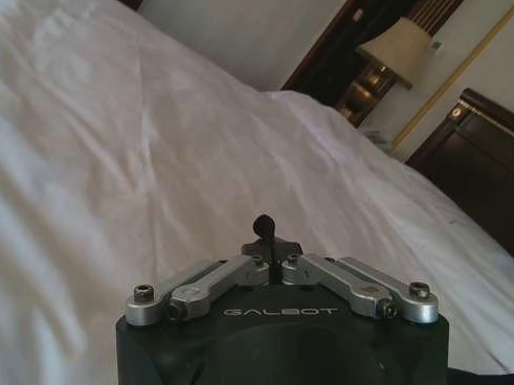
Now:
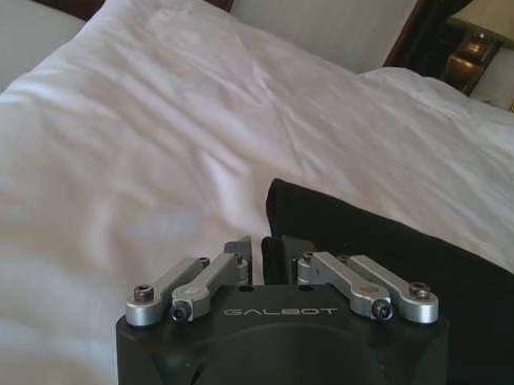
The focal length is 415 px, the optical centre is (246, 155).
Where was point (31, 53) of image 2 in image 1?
out of view
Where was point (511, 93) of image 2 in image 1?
[397, 127]
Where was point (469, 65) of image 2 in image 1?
[366, 94]
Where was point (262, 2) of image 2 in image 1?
out of view
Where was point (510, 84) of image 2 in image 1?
[398, 118]
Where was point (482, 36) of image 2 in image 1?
[382, 69]
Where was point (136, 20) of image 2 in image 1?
[16, 36]
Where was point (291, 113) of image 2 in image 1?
[167, 204]
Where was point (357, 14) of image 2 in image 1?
[277, 17]
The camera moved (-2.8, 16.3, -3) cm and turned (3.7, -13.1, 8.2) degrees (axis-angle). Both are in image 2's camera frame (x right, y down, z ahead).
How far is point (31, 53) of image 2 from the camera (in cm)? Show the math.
Match in image 1: out of view, so can't triangulate
Depth ≈ 91.5 cm
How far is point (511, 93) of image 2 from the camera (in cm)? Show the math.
Match in image 1: (397, 127)
Lens distortion: small
Corrected for the turn = (397, 127) rotated by (-3.7, 13.1, -8.2) degrees = (511, 121)
Shift in y = 121 - 93 = 28 px
Pixels from centre = 121 - 155 = -34 px
Depth = (focal length × move down - pixels from centre × move ahead) / shift = (415 × 16.3 - (-34) × (-3)) / 28 = (6764.5 - 102) / 28 = 6662.5 / 28 = 237.9 cm
